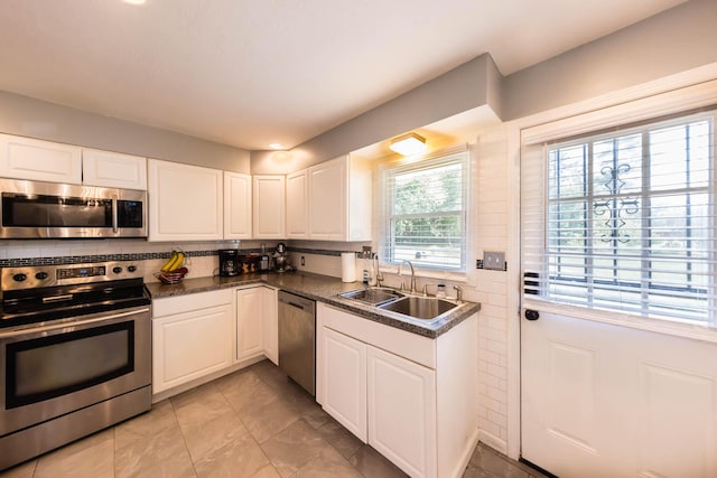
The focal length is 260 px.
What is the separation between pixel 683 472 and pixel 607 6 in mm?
2153

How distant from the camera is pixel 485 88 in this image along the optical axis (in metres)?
1.43

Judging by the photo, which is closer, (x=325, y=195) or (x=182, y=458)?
(x=182, y=458)

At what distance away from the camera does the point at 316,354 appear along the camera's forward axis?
203 cm

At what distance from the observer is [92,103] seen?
1.97m

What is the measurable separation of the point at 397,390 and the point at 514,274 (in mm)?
1005

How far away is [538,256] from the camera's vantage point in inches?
61.2

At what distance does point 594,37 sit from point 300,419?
9.87 feet

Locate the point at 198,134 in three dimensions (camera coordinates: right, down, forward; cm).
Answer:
(-161, -105, 259)

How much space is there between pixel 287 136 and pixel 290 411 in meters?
2.50

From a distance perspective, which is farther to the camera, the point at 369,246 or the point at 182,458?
the point at 369,246

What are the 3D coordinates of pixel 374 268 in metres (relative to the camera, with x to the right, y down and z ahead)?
(0.15, 0.28, 2.44)

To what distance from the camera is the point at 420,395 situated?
137cm

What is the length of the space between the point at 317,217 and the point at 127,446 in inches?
84.5

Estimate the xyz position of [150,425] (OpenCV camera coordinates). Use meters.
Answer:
(-1.52, 1.37, 1.88)

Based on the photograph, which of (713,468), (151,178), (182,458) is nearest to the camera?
(713,468)

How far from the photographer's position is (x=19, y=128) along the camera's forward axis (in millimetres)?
1835

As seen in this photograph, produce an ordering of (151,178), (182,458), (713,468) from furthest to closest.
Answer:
(151,178)
(182,458)
(713,468)

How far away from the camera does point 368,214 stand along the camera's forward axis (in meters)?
2.48

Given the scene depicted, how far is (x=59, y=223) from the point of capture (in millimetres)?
1975

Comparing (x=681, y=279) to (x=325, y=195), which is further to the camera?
(x=325, y=195)

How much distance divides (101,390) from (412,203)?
2699 millimetres

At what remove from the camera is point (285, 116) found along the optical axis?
7.20 ft
